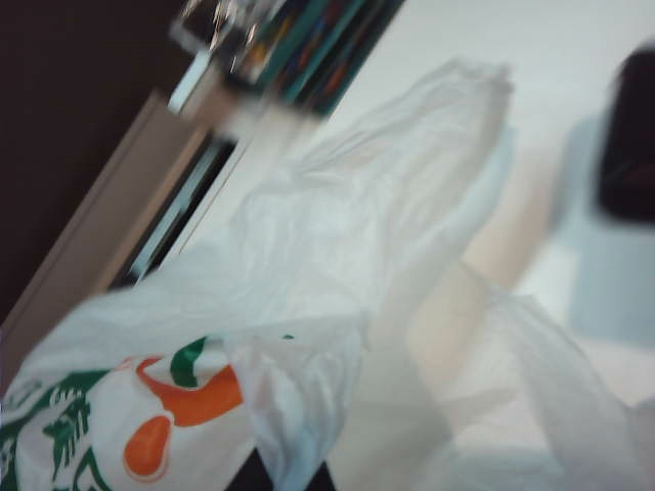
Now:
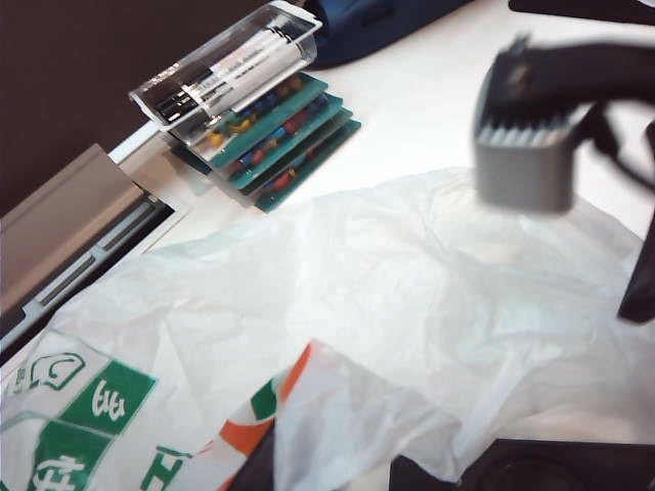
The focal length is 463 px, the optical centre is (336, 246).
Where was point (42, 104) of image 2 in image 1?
[94, 71]
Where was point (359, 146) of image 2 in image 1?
[404, 26]
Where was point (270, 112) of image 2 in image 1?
[303, 14]
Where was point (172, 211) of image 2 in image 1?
[235, 146]
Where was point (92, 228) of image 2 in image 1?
[171, 180]
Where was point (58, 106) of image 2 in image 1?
[108, 69]
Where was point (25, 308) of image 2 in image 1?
[134, 263]
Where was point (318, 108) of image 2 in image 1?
out of view
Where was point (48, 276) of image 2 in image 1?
[146, 231]
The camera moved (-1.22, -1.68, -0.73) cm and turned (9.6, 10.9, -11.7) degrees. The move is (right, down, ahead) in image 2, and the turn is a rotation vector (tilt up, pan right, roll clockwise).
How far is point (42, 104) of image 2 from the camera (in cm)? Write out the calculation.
In image 1: (94, 71)
Lens distortion: small
Without the rotation = (94, 71) rotated by (-9.6, -10.9, 11.7) degrees = (25, 84)
Shift in y = 84 - 104 = -20 px
Pixels from centre = 84 - 246 = -162 px
Depth = (focal length * move down - pixels from centre * move ahead) / shift = (463 * (-1.68) - (-162) * (-0.73)) / (-20) = (-777.84 - 118.26) / (-20) = -896.1 / (-20) = 44.8 cm
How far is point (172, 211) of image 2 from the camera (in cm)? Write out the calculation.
In image 1: (235, 146)
Lens distortion: small
Without the rotation = (235, 146) rotated by (-9.6, -10.9, 11.7) degrees = (158, 193)
Shift in y = 193 - 211 = -18 px
Pixels from centre = 193 - 246 = -53 px
Depth = (focal length * move down - pixels from centre * move ahead) / shift = (463 * (-1.68) - (-53) * (-0.73)) / (-18) = (-777.84 - 38.69) / (-18) = -816.53 / (-18) = 45.4 cm
